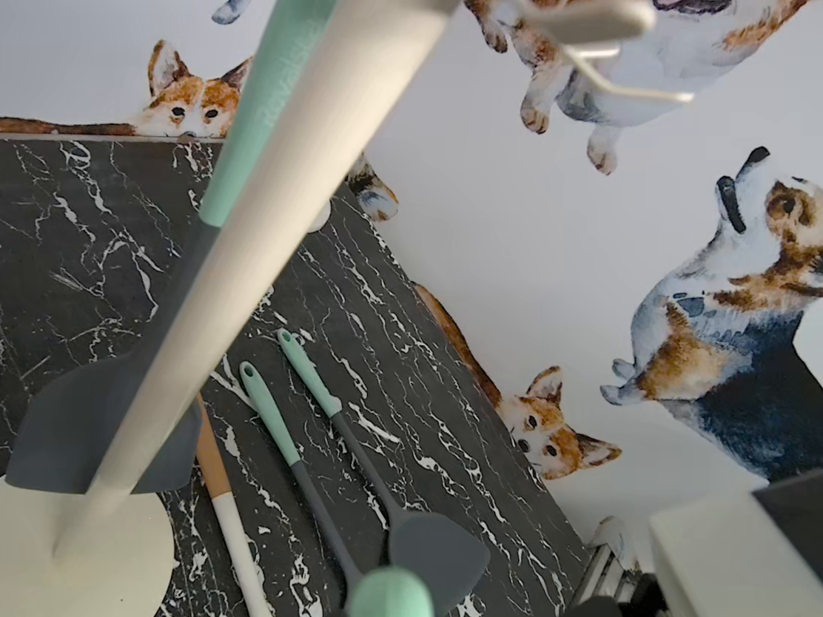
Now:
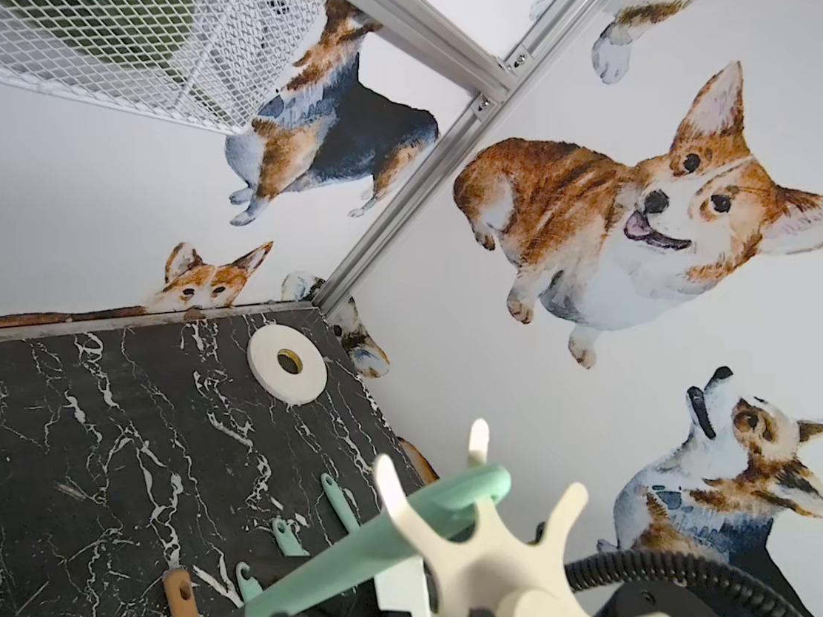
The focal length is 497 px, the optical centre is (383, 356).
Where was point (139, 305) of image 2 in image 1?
[127, 123]
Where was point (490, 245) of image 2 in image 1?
[502, 47]
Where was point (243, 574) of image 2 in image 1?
[247, 371]
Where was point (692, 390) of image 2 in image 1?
[722, 180]
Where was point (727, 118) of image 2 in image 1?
out of view
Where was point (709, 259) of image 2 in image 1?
[751, 18]
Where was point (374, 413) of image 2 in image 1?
[382, 250]
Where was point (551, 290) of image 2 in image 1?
[569, 89]
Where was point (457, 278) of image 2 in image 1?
[466, 94]
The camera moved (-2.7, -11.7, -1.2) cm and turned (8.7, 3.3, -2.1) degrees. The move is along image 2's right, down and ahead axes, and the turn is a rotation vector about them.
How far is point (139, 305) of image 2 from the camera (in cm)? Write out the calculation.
Match in image 1: (127, 123)
Lens distortion: small, but non-square pixels can throw off triangulation
Depth ≈ 59.0 cm
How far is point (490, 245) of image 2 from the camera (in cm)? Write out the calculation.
Match in image 1: (502, 47)
Lens distortion: small, but non-square pixels can throw off triangulation
Depth ≈ 70.6 cm
